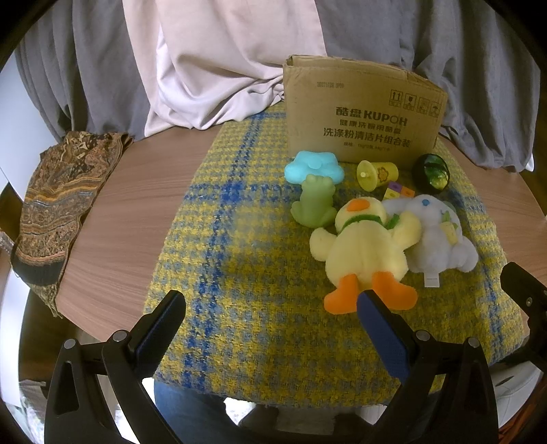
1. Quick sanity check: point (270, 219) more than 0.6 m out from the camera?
no
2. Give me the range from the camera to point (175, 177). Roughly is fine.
34 cm
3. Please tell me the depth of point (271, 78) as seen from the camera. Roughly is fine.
44 cm
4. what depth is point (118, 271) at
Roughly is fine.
24 cm
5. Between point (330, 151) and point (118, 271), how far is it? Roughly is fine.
35 cm
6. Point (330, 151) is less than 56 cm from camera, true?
yes
